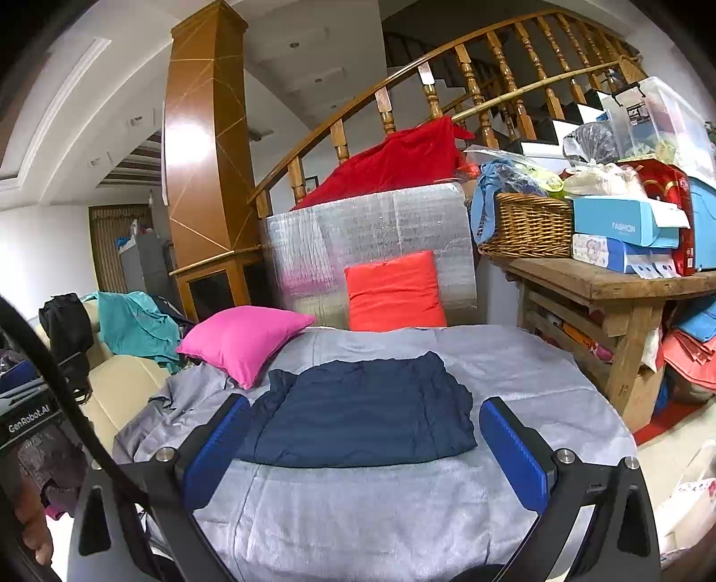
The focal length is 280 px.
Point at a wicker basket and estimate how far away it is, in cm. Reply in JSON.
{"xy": [533, 225], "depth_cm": 71.5}
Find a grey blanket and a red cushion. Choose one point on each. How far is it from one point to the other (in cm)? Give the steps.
Grey blanket: at (433, 520), depth ≈ 30.5 cm
Red cushion: at (394, 293), depth ≈ 116.1 cm
Difference in the image plane ≈ 38.5 cm
Depth difference = 116.1 - 30.5 = 85.6 cm
Total distance = sqrt(difference in the image plane^2 + depth difference^2) = sqrt(38.5^2 + 85.6^2) = 93.9 cm
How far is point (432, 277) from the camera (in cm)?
116.2
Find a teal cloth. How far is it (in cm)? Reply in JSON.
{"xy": [133, 326], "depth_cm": 81.0}
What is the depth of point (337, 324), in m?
1.398
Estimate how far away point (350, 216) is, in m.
1.212
